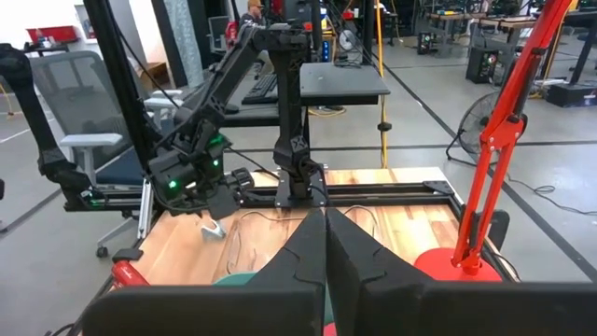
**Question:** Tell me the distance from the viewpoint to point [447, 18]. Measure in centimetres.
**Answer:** Approx. 588 centimetres.

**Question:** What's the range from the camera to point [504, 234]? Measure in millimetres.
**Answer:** Approx. 641 millimetres.

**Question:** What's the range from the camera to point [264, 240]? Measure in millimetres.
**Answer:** Approx. 677 millimetres.

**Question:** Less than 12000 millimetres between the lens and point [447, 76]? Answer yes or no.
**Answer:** Yes.

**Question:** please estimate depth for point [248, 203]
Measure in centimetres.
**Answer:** Approx. 78 centimetres.

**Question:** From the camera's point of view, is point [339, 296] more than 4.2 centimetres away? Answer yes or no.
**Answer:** Yes.

